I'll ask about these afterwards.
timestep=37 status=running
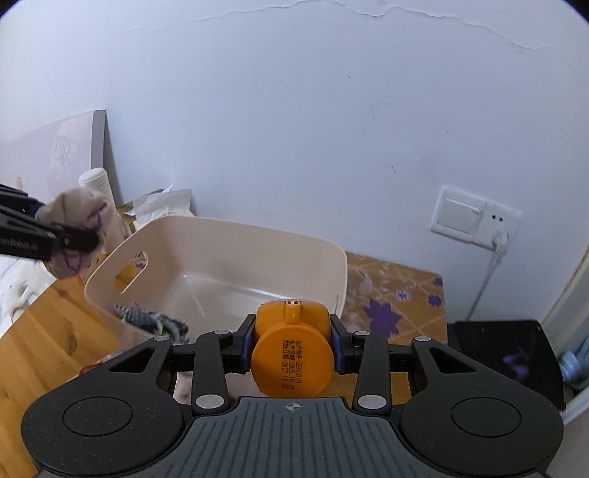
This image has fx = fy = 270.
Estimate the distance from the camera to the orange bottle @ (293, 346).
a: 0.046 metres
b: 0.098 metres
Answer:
b
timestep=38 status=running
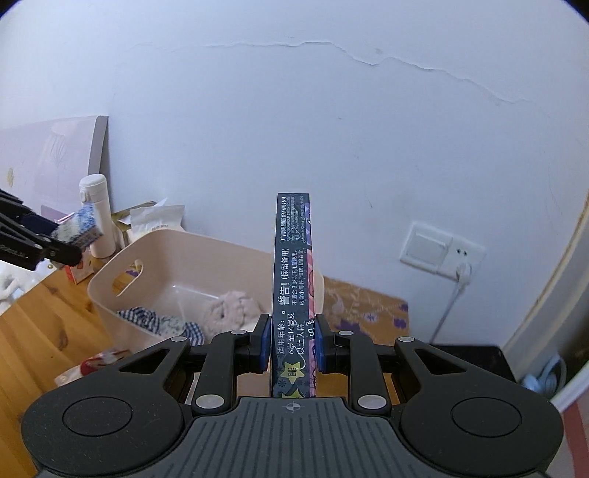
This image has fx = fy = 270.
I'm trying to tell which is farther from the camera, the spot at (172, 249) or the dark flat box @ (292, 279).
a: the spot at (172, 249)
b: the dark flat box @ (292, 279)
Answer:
a
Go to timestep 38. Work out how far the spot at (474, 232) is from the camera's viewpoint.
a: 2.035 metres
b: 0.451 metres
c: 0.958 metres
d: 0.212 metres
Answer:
b
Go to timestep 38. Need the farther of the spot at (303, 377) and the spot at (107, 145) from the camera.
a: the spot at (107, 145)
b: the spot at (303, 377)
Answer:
a
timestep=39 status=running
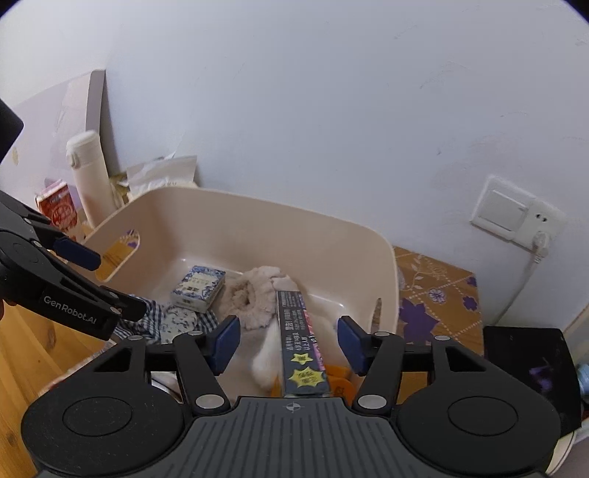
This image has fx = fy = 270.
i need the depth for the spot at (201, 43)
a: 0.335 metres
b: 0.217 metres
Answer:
a
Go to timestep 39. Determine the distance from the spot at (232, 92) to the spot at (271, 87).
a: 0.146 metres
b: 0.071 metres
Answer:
b
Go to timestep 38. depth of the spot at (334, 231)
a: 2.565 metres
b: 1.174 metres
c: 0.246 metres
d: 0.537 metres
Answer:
d
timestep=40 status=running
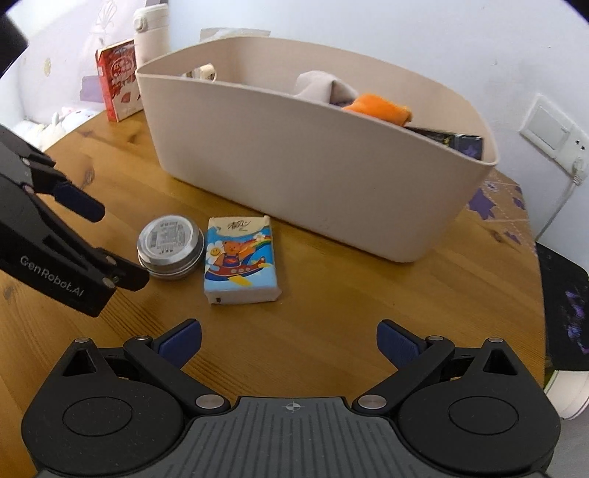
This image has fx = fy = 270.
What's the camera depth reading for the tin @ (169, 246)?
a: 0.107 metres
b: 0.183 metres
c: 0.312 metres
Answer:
b
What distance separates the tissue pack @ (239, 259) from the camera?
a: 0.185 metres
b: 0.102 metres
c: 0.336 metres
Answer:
a
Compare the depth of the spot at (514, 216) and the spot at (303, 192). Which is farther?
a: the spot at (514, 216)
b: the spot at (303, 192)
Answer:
a
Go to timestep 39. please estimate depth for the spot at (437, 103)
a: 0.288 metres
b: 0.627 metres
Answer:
a
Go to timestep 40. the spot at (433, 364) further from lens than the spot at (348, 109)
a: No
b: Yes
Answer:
a
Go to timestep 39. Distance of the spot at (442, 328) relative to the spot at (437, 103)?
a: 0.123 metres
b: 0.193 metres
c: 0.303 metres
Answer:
c
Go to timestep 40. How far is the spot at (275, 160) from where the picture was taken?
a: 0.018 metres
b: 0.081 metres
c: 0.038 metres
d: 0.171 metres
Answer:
d
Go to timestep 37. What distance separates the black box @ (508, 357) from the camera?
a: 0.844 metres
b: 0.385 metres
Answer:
b
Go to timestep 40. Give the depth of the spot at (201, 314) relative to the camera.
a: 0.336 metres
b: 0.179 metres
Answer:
b
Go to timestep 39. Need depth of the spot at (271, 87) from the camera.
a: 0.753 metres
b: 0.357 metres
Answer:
b
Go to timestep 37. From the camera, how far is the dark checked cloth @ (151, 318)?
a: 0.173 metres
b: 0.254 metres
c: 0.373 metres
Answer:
b
